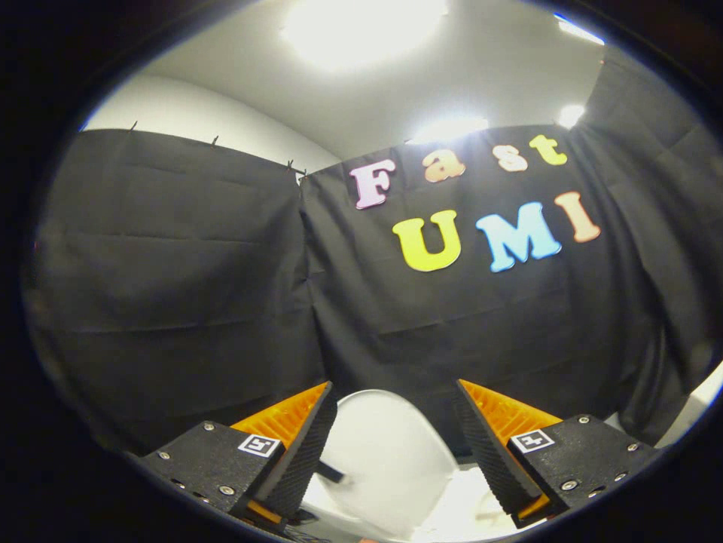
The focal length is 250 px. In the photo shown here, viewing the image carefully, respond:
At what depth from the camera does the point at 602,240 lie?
2.657ft

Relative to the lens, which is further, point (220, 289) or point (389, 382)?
point (389, 382)

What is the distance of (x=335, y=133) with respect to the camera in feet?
9.667

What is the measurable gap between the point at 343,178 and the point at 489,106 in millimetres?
2571

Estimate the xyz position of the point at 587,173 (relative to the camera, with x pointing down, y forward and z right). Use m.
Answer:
(-0.720, 0.901, 1.316)

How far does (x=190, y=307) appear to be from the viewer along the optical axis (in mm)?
754

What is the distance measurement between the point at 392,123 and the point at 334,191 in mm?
2203

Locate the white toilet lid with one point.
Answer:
(383, 452)

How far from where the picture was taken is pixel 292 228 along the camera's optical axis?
1.414 meters

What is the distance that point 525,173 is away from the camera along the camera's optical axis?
111.6 centimetres

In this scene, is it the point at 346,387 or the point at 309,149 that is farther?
the point at 309,149

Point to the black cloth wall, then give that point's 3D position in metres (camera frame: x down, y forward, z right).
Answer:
(210,286), at (0.062, 0.864, -0.614)

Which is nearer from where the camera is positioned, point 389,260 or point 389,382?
point 389,382

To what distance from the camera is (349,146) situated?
10.795 ft

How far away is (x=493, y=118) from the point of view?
8.102 ft

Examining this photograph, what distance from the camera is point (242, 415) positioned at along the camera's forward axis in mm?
715

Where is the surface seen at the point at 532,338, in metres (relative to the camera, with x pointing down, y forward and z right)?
(0.351, 0.886, 0.767)

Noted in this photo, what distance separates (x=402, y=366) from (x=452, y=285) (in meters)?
0.516

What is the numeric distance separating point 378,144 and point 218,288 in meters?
3.405
